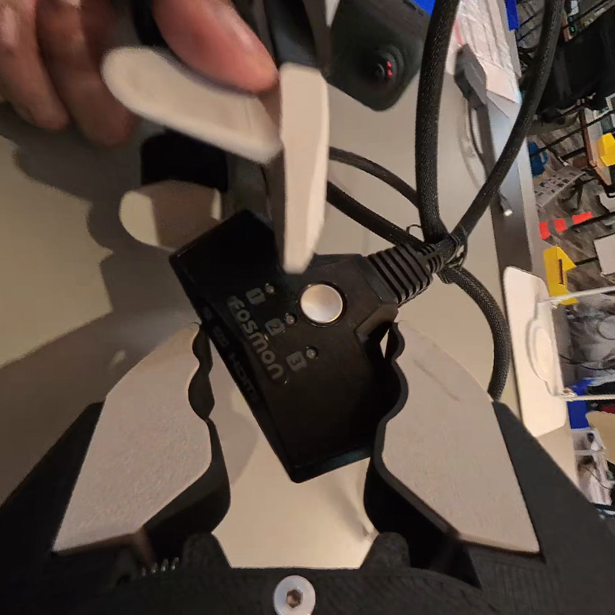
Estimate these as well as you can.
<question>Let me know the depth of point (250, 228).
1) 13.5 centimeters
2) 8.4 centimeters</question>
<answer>1</answer>
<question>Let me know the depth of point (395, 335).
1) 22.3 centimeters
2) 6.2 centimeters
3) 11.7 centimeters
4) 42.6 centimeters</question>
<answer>3</answer>
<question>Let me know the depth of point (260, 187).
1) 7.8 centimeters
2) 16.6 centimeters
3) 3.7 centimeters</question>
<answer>2</answer>
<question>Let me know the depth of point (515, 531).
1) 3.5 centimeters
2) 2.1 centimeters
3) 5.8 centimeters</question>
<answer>3</answer>
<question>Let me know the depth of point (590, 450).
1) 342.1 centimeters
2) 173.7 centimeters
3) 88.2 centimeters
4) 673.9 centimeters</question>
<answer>2</answer>
